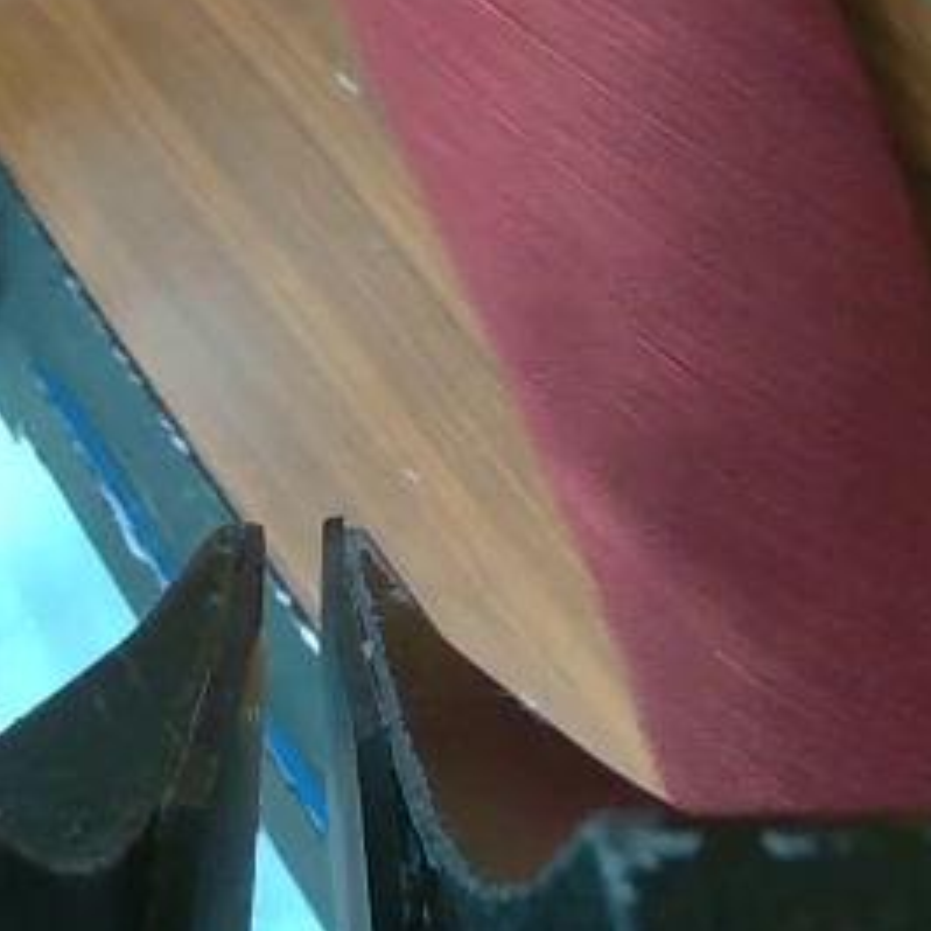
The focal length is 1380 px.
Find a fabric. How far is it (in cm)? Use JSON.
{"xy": [610, 61], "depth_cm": 13.9}
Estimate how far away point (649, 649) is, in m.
0.17
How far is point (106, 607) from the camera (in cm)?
49.9
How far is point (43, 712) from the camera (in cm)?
9.1
